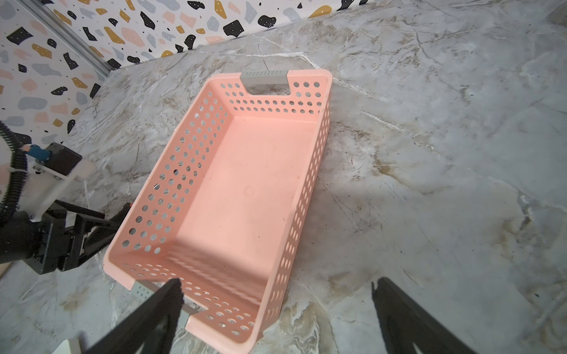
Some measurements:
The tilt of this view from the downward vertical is 32°.
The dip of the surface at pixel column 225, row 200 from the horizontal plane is 0°.
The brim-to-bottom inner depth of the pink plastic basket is 80 mm.
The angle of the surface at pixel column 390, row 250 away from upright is 90°.
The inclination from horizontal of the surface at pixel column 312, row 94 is 83°.
